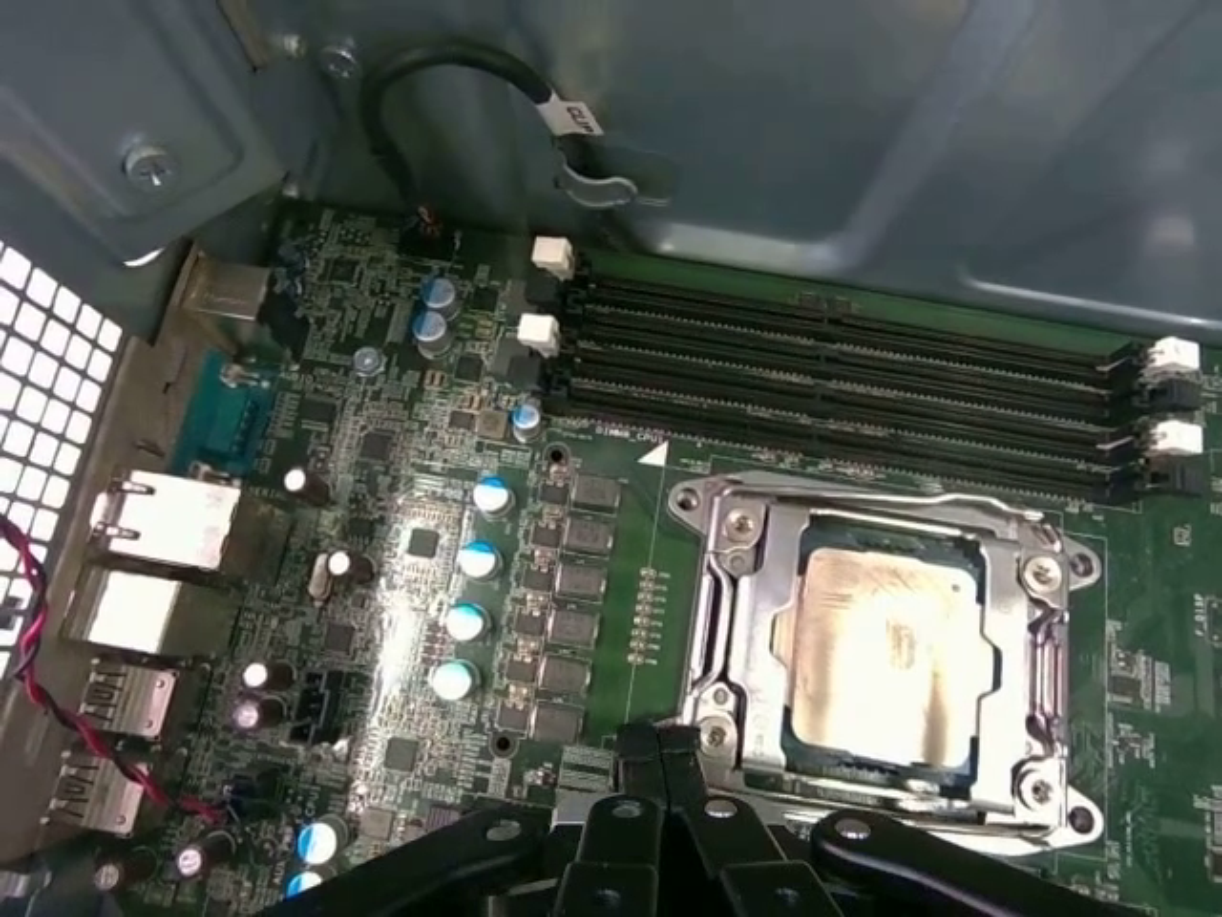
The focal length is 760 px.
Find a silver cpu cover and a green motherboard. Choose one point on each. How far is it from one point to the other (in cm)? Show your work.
Silver cpu cover: at (881, 654), depth ≈ 16.3 cm
Green motherboard: at (405, 434), depth ≈ 18.1 cm
Gap in the image plane ≈ 11.8 cm
Depth gap = 18.1 - 16.3 = 1.8 cm
Total distance = sqrt(gap in the image plane^2 + depth gap^2) = sqrt(11.8^2 + 1.8^2) = 11.9 cm
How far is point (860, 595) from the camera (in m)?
0.17
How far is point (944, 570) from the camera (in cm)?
16.8
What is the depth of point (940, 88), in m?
0.13
